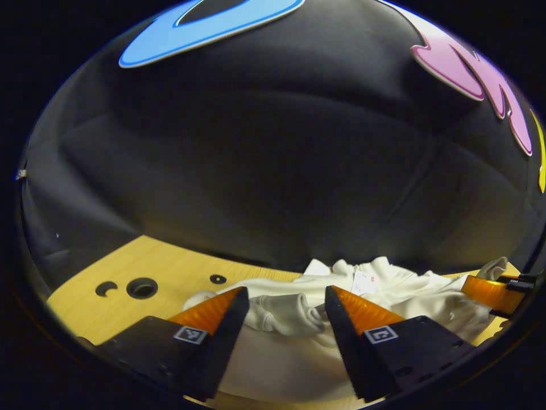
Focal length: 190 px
### Find the distance between point (317, 136) and the camera. Give it in centimeters.
15 centimetres

### What distance separates point (368, 175) from point (317, 136) in centimeters?
7 centimetres

### How far into the scene is point (382, 273), counting from the camera in centimeters?
23 centimetres

### For this image, determine the depth of point (325, 95). Give it in centimeters.
12 centimetres

